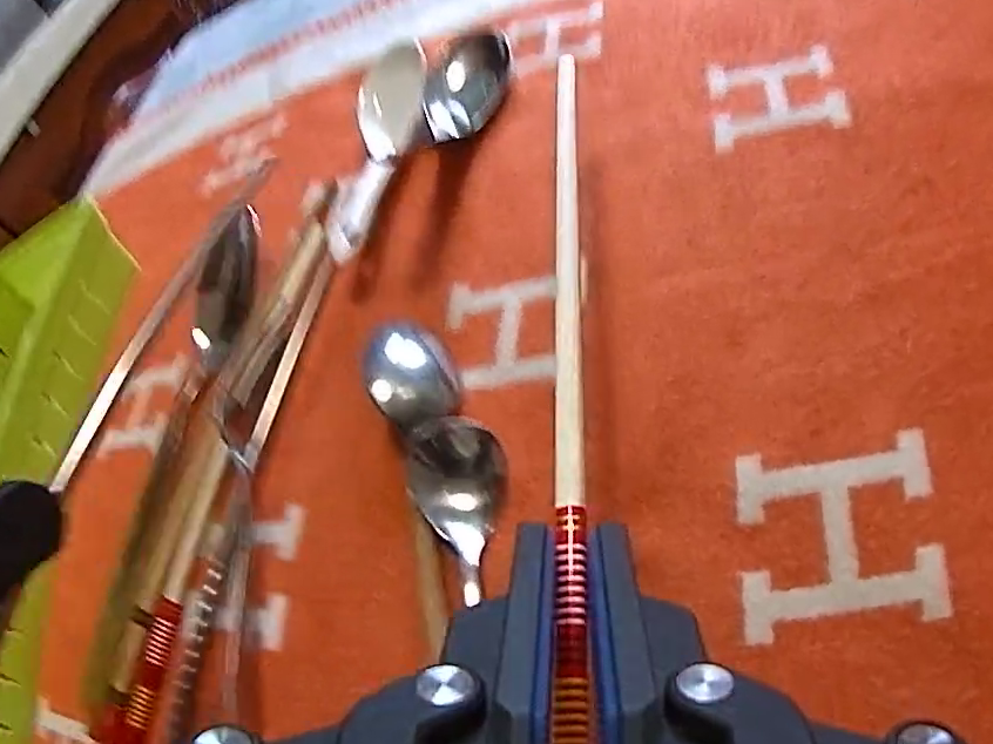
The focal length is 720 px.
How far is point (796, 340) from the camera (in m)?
0.176
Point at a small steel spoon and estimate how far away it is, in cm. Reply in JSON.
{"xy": [458, 466], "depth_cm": 18.3}
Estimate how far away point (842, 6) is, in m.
0.238
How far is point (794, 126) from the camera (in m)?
0.214
